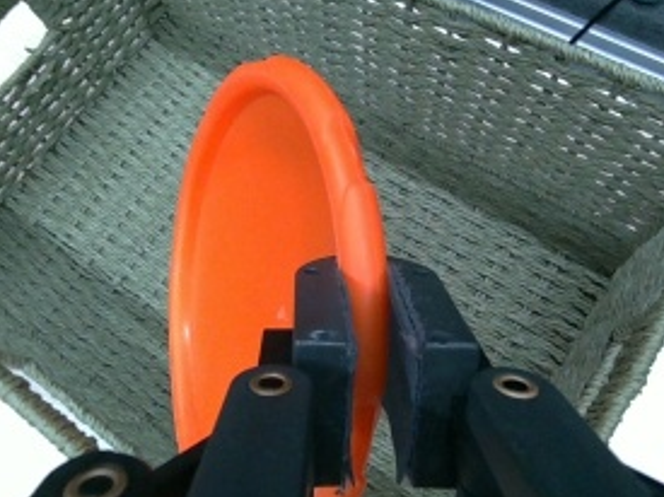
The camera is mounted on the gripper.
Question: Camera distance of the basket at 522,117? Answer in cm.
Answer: Roughly 28.4 cm.

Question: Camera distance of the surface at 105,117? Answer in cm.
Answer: Roughly 38.8 cm.

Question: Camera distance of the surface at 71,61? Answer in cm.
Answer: Roughly 35.5 cm.

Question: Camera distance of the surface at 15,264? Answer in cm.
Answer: Roughly 35.4 cm.

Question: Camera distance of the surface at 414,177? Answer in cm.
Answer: Roughly 34.8 cm.

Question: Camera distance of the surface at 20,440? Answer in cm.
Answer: Roughly 31.9 cm.

